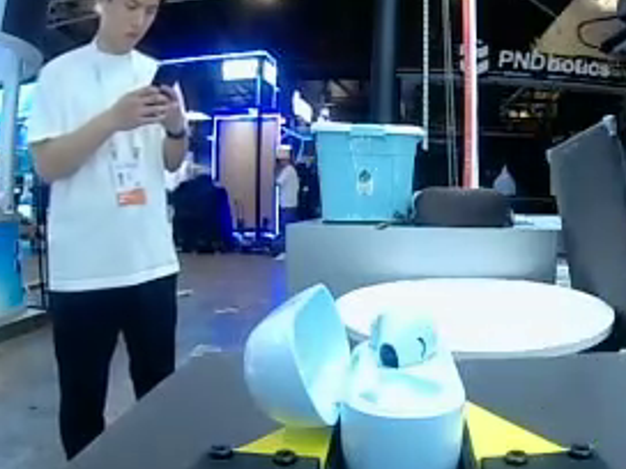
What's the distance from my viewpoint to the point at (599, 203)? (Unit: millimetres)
approximately 972 millimetres
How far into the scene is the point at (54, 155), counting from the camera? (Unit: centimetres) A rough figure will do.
approximately 101 centimetres
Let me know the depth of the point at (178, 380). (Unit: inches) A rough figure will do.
approximately 23 inches
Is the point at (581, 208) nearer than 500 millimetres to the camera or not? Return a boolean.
false
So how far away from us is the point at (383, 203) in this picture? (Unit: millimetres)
approximately 1536 millimetres
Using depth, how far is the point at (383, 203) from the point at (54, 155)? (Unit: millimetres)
approximately 991 millimetres
